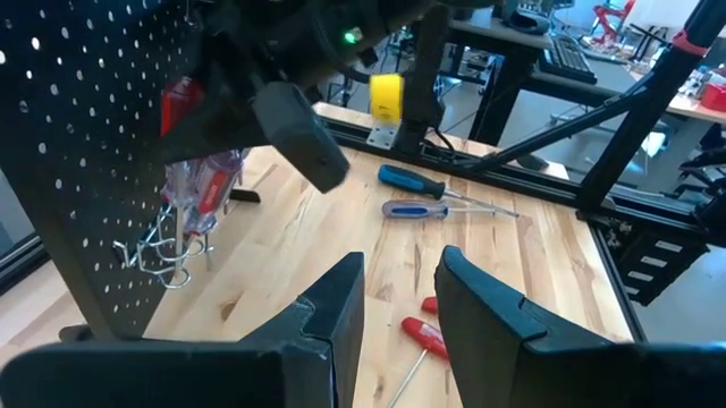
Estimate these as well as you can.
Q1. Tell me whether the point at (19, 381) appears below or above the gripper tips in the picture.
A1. below

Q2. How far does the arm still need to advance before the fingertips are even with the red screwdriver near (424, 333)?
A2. about 24.8 cm

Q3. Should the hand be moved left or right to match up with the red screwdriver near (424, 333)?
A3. right

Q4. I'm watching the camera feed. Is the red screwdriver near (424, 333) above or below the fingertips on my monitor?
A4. below

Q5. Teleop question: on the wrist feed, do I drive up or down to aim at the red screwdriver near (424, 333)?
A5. down

